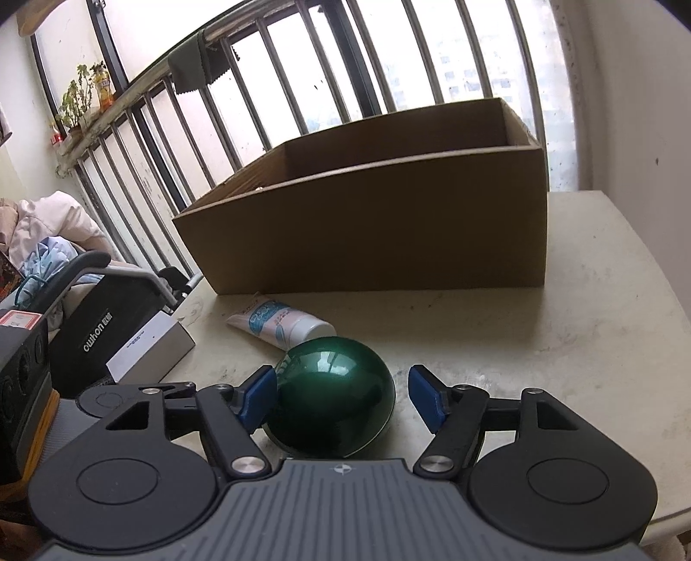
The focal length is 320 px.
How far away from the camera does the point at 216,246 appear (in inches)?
12.81

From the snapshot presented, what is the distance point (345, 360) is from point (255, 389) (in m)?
0.039

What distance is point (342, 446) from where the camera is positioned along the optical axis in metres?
0.122

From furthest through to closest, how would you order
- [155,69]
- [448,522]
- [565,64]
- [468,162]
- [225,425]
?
[155,69]
[565,64]
[468,162]
[225,425]
[448,522]

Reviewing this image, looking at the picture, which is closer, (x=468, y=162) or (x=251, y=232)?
(x=468, y=162)

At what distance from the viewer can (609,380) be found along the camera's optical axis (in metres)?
0.145

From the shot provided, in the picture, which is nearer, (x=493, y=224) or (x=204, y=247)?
(x=493, y=224)

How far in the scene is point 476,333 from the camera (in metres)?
0.218

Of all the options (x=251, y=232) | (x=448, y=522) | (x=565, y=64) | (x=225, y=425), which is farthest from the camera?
(x=565, y=64)

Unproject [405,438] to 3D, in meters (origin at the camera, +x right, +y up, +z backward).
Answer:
(0.037, -0.085, -0.176)

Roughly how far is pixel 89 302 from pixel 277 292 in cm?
37.9

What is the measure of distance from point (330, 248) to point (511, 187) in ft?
0.513

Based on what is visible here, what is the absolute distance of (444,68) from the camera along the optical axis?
0.592 m

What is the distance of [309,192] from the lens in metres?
0.243

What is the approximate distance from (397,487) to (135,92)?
3.844 ft

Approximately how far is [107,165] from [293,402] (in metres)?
1.398

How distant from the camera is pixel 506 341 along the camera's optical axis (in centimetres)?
20.3

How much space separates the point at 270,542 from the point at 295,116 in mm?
886

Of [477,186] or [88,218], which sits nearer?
[477,186]

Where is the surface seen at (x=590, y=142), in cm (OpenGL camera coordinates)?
(62.7, 38.6, -56.1)

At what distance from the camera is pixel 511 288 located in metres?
0.239

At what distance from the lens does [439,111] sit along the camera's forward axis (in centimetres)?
39.1

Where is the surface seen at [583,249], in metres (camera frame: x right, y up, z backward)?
(0.227, 0.044, -0.239)
